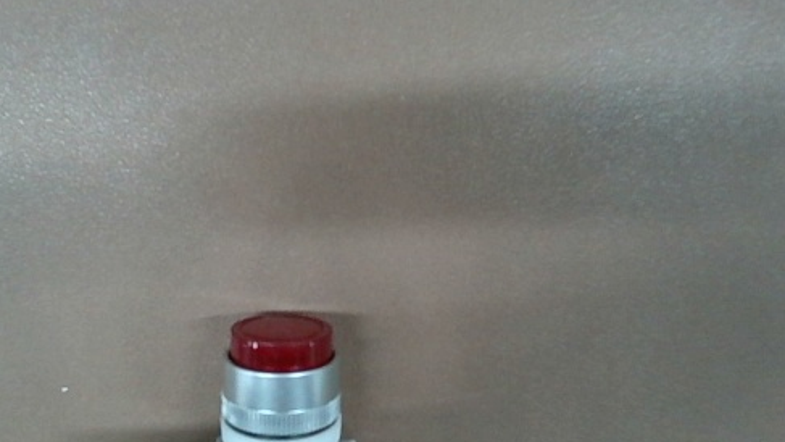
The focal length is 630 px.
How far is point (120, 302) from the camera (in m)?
0.157
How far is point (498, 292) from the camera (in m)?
0.157
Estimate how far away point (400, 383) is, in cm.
16.2
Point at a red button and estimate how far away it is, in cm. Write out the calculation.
Location: (278, 342)
Endpoints: (231, 342), (332, 342)
Size in the image = 332 − 231 = 101 px
Actual size ≈ 2.3 cm
Depth = focal length × actual size ÷ size in the image = 630 × 2.3 ÷ 101 = 14.3 cm
